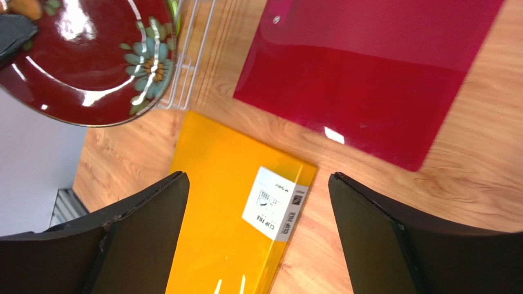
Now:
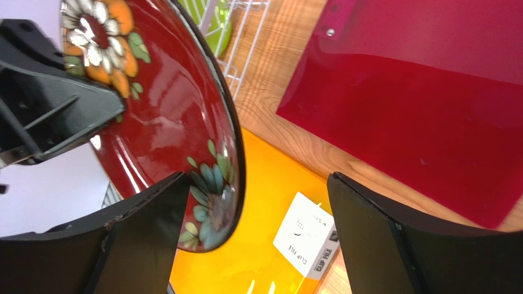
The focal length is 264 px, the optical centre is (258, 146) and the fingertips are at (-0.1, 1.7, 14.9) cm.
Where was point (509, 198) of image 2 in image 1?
[426, 145]
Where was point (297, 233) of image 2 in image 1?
[263, 203]
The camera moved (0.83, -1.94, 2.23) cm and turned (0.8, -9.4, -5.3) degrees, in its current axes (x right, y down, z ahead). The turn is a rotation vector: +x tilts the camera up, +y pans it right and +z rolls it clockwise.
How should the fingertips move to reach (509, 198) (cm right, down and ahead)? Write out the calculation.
Match in image 1: (426, 145)
Lens distortion: small
With the camera's turn undone = (426, 145) rotated by (-0.8, 9.4, 5.3) degrees = (494, 169)
Shift in y = 169 - 198 = -29 px
Pixels from centre = 169 - 146 = 23 px
Depth = (focal length × move down - pixels from centre × move ahead) / shift = (264 × (-1.94) - 23 × 2.23) / (-29) = (-512.16 - 51.29) / (-29) = -563.45 / (-29) = 19.4 cm
Right of the camera ≈ 18.7 cm
Down from the camera ≈ 3.9 cm
Offset = (right, down, depth) - fingertips = (18.7, 3.9, 19.4) - (-0.1, 1.7, 14.9) = (18.8, 2.2, 4.5) cm
If I closed now, would that point be between the fingertips? no
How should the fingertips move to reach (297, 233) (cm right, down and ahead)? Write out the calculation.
Match in image 1: (263, 203)
Lens distortion: small
With the camera's turn undone = (263, 203) rotated by (-0.8, 9.4, 5.3) degrees = (301, 210)
Shift in y = 210 - 233 = -23 px
Pixels from centre = 210 - 146 = 64 px
Depth = (focal length × move down - pixels from centre × move ahead) / shift = (264 × (-1.94) - 64 × 2.23) / (-23) = (-512.16 - 142.72) / (-23) = -654.88 / (-23) = 28.5 cm
Right of the camera = (x - centre x) × depth / focal length = (297 - 258) × 28.5 / 264 = 4.2 cm
Down from the camera = (y - centre y) × depth / focal length = (233 - 146) × 28.5 / 264 = 9.4 cm
Offset = (right, down, depth) - fingertips = (4.2, 9.4, 28.5) - (-0.1, 1.7, 14.9) = (4.3, 7.7, 13.6) cm
If I closed now, would that point be between the fingertips? no
